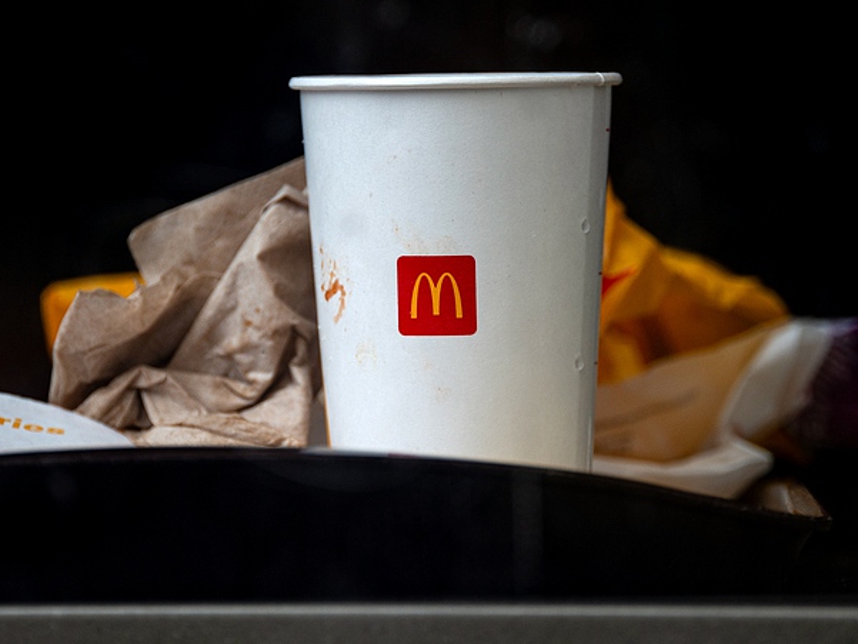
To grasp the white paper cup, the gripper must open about 10 centimeters.
